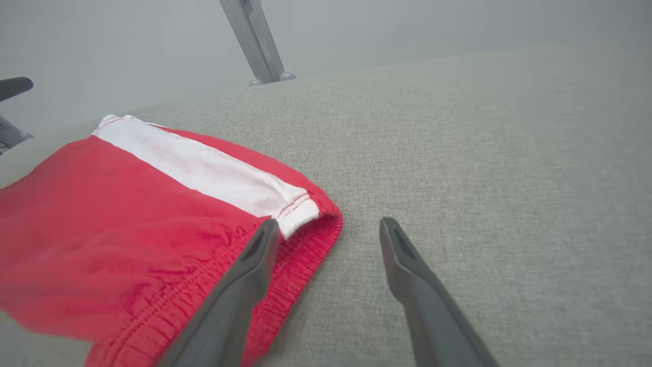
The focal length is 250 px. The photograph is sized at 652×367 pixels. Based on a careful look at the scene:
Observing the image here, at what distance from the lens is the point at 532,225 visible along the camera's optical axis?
120mm

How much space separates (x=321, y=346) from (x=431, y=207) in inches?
3.44

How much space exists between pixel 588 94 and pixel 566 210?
0.403ft

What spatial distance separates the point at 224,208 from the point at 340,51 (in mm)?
477

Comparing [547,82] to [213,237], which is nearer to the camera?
[213,237]

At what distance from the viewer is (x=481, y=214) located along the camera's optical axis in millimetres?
129

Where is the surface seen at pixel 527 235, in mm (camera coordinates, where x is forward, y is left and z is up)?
(118, -98, -25)

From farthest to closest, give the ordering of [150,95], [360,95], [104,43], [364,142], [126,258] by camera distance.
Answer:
[150,95] → [104,43] → [360,95] → [364,142] → [126,258]

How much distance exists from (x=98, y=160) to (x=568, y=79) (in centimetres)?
39.0

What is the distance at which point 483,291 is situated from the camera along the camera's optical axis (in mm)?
106

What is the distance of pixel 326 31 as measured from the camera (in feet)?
1.59

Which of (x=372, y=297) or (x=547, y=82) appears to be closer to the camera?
(x=372, y=297)

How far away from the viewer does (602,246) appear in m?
0.11

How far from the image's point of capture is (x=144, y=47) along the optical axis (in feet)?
1.81

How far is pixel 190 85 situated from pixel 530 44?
72.8 centimetres

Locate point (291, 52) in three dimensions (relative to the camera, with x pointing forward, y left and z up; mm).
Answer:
(531, 68, 277)

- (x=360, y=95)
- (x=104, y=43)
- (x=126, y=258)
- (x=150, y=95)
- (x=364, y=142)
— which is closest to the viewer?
(x=126, y=258)

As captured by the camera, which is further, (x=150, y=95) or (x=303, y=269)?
(x=150, y=95)

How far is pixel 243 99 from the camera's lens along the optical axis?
11.08 inches

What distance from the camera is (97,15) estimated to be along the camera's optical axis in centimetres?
50.1

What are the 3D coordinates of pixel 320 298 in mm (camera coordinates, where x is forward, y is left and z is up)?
(117, 1, -54)

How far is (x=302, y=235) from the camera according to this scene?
0.416 ft
